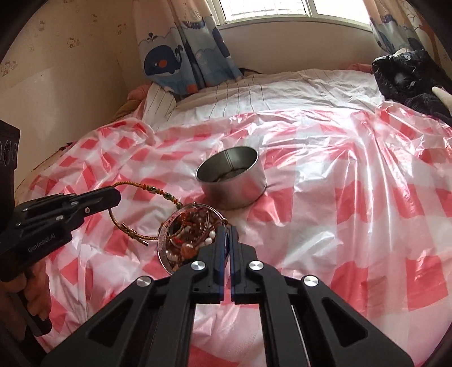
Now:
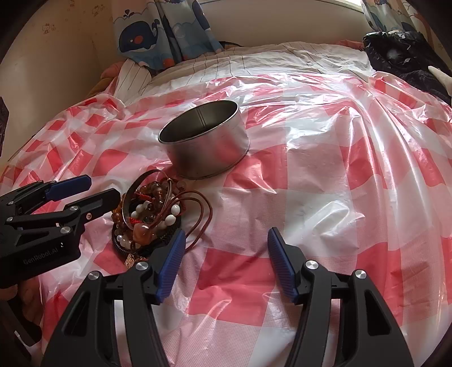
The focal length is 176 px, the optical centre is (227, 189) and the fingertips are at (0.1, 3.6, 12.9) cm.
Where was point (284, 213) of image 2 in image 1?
[288, 239]
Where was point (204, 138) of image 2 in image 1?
[233, 181]
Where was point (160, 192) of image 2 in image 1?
[200, 221]
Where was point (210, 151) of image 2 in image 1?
[237, 191]
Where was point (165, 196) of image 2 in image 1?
[204, 224]
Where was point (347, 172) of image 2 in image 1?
[338, 209]
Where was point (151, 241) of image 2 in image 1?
[194, 256]
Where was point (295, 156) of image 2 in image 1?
[299, 197]
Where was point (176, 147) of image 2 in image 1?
[212, 186]
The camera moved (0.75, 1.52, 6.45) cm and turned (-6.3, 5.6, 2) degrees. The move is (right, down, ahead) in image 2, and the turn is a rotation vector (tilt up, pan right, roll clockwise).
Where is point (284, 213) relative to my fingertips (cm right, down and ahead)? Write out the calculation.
Same point in image 1: (288, 239)
Lens distortion: too large to triangulate
Depth ~ 13.0 cm
Right of the camera ~ 4.4 cm
Down from the camera ~ 1.8 cm
Offset = (right, down, depth) - fingertips = (4.4, 1.8, 13.0) - (0.1, 3.6, 12.9) = (4.3, -1.8, 0.1) cm
Would the fingertips close on that exact spot? maybe
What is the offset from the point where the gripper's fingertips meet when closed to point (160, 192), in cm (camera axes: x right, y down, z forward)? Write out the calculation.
Same point in image 1: (200, 221)
Lens distortion: too large to triangulate
Depth ~ 15.6 cm
Right of the camera ~ -6.2 cm
Down from the camera ~ 0.3 cm
Offset = (right, down, depth) - fingertips = (-6.2, 0.3, 15.6) - (0.1, 3.6, 12.9) = (-6.3, -3.3, 2.7) cm
Would the fingertips close on that exact spot? no
